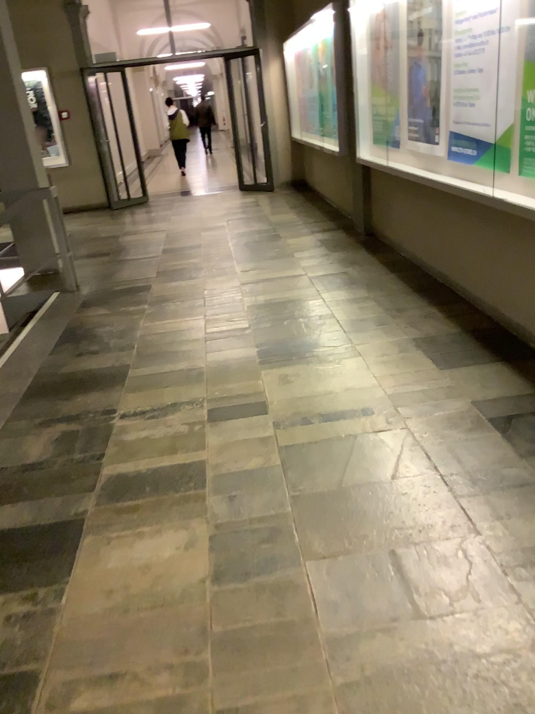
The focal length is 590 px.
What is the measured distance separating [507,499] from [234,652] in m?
1.08

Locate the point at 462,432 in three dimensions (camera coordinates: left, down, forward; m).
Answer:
(-0.83, 0.35, 2.49)

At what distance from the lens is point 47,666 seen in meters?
1.62

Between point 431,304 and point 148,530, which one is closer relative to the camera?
point 148,530

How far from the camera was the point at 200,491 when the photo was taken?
2.31 metres

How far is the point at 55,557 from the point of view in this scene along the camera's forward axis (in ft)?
6.68

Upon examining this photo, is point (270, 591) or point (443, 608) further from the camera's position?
point (270, 591)

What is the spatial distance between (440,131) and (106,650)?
3581mm

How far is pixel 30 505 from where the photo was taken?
234 cm

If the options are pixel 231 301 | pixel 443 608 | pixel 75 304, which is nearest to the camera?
pixel 443 608

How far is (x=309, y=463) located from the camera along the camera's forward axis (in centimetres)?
241

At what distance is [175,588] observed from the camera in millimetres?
1838

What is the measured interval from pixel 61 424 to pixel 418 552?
6.13ft

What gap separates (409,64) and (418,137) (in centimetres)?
52

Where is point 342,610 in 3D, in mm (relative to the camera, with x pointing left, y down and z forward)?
(-220, 751, 1691)

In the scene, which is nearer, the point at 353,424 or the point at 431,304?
the point at 353,424

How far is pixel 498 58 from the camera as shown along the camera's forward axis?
296 cm

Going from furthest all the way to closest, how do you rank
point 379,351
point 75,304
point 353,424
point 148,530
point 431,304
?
point 75,304
point 431,304
point 379,351
point 353,424
point 148,530

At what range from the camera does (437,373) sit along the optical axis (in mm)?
3016

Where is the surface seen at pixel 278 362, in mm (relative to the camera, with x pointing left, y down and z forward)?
(-70, 76, 3352)

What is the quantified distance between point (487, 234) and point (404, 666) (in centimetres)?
269

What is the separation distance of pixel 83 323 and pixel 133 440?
1907 millimetres

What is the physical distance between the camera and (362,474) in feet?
7.55
